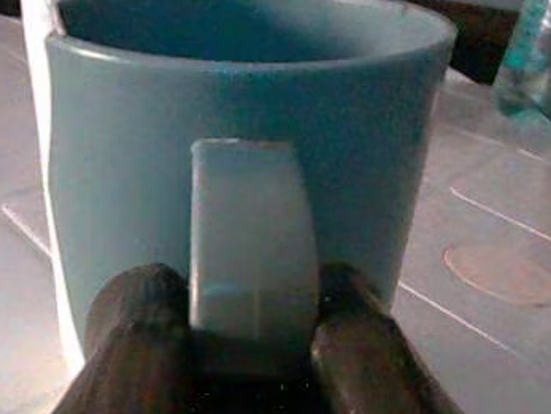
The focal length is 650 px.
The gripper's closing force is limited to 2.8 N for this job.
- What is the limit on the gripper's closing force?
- 2.8 N
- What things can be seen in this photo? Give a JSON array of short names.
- ["blue mug", "two dark gripper fingers", "tiled surface", "translucent teal object"]
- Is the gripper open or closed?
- The gripper is at least partly open, with its two fingers on either side of the handle.
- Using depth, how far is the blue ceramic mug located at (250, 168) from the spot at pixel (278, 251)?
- Estimated: 1.4 cm.
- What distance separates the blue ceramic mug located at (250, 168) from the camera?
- Its depth is about 8.3 cm.
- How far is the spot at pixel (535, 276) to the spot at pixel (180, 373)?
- Best guess: 24.7 cm.
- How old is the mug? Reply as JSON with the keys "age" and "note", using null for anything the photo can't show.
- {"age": null, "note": "The mug's age can't be told from the photo."}
